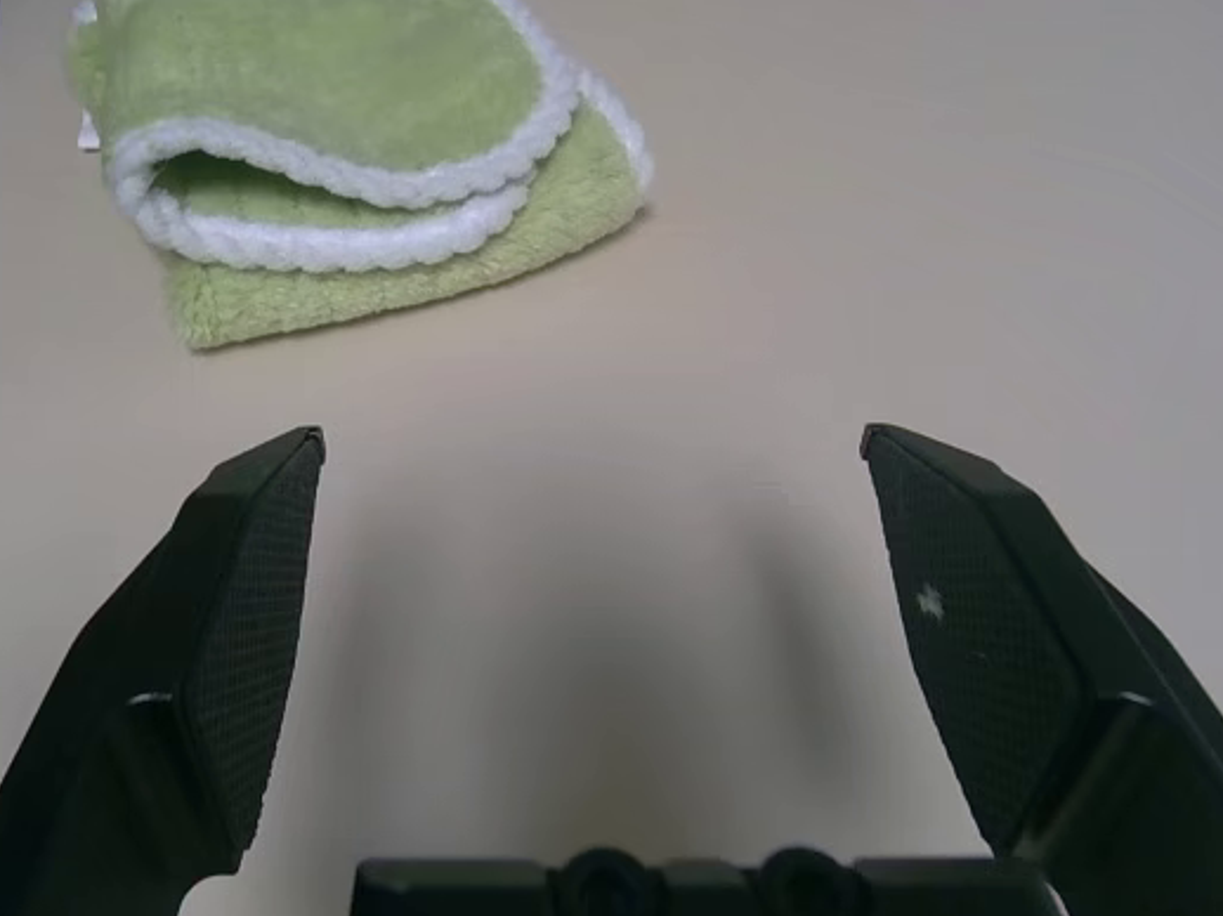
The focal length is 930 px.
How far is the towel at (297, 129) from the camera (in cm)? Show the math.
True size ≈ 12.3 cm
Edges: (105, 169), (584, 70)
Size in the image = √((584 − 105)² + (169 − 70)²) = 489 px
Depth = focal length × true size / size in the image = 930 × 12.3 / 489 = 23.4 cm
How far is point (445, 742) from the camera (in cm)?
16.9
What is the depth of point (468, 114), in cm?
23.4
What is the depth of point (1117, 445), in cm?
21.0
